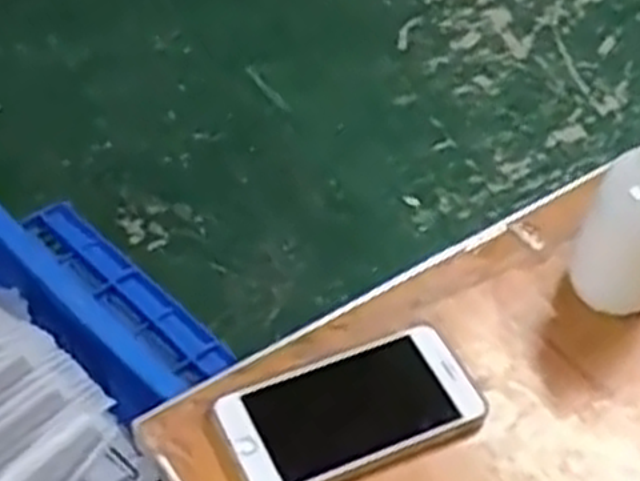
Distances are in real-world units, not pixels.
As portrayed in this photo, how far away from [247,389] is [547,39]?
1610 mm

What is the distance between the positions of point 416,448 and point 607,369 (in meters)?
0.16

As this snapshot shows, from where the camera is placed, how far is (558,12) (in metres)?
2.13

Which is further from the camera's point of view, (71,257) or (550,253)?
(71,257)

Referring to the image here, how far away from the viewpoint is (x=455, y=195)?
1.77 meters

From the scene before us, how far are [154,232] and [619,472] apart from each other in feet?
3.56

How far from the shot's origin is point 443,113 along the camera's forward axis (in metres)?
1.80

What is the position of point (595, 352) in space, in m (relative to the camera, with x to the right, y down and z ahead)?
(0.186, 0.076, 0.705)

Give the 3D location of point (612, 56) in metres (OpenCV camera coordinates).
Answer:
(0.574, -0.361, 2.062)

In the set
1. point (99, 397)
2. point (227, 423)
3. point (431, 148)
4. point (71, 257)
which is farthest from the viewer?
point (431, 148)

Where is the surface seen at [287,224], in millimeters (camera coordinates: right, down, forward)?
(-54, -26, 1706)

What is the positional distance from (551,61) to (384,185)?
492 millimetres

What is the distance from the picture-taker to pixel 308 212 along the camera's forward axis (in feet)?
5.67

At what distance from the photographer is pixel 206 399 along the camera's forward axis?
639 mm

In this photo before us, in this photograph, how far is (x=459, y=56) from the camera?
2054 mm

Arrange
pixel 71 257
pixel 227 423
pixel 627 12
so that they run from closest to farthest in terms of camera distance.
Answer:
1. pixel 227 423
2. pixel 71 257
3. pixel 627 12

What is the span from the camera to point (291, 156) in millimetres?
1731

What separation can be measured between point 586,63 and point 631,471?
4.971ft

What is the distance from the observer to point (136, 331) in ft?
3.08

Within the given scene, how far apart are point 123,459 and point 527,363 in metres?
0.28

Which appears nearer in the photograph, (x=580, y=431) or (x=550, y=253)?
(x=580, y=431)

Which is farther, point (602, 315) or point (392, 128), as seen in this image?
point (392, 128)

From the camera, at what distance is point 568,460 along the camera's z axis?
0.64 metres
